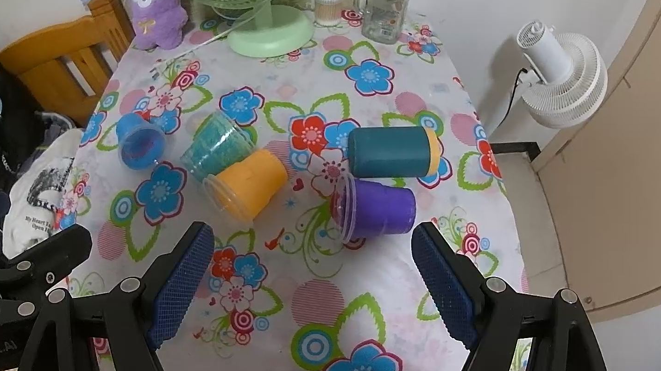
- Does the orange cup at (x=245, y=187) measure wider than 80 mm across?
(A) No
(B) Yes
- A
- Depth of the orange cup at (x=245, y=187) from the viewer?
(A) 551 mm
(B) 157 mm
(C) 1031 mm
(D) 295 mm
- D
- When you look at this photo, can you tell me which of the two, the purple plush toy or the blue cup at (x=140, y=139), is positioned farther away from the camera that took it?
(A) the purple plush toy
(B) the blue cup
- A
